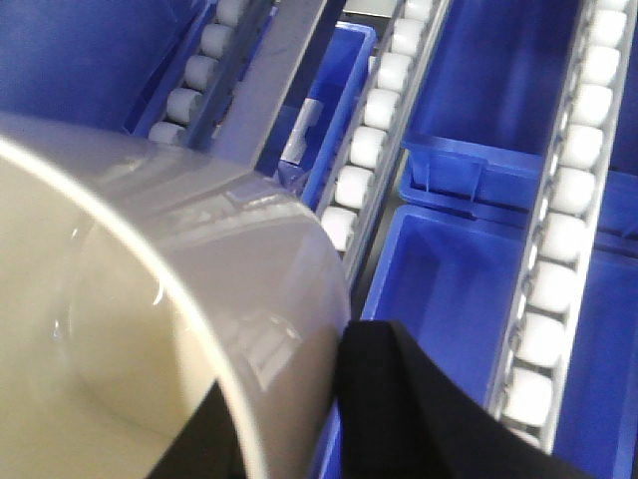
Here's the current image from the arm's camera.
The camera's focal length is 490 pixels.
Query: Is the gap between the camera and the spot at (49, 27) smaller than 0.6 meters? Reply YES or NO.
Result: YES
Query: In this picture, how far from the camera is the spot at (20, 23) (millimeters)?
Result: 291 millimeters
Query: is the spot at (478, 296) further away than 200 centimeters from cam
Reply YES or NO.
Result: NO
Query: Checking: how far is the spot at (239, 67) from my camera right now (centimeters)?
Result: 42 centimeters
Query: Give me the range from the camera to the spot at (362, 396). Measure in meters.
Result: 0.09 meters
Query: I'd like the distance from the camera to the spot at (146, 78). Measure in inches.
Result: 16 inches
